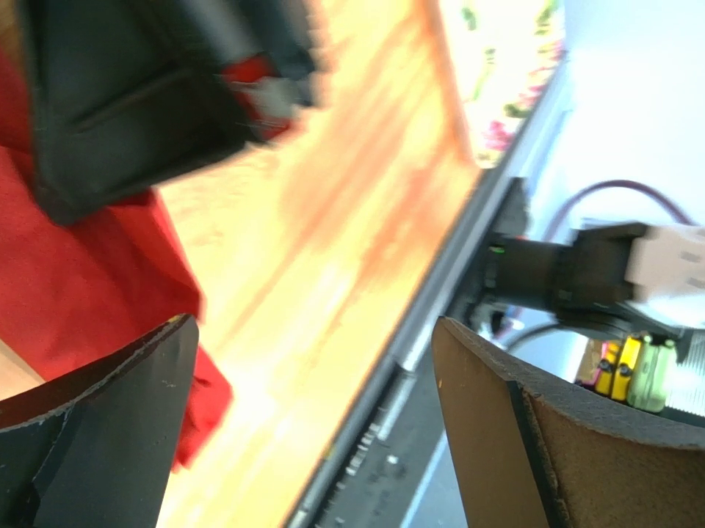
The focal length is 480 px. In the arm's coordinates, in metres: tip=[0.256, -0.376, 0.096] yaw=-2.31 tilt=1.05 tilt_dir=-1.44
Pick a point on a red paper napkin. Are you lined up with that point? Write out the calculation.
Red paper napkin: pixel (72, 288)
Where the gripper would land if lowered vertically: (175, 293)
Error right in the image ≈ -0.041 m
Error up in the image ≈ 0.008 m
Image right, in the arm's axes = (cos(yaw), sin(yaw)) = (cos(-2.31), sin(-2.31)) = (-0.674, -0.739)
Image up, in the arm's axes = (-sin(yaw), cos(yaw)) = (0.739, -0.674)
Move = error right × image right + error up × image up = -0.041 × (-0.674, -0.739) + 0.008 × (0.739, -0.674) = (0.034, 0.025) m
New position = tip + move = (0.256, -0.376) + (0.034, 0.025) = (0.290, -0.351) m
Length of the move = √(0.034² + 0.025²) = 0.042 m
Lined up (within 0.02 m)? 0.042 ≥ 0.02, so no
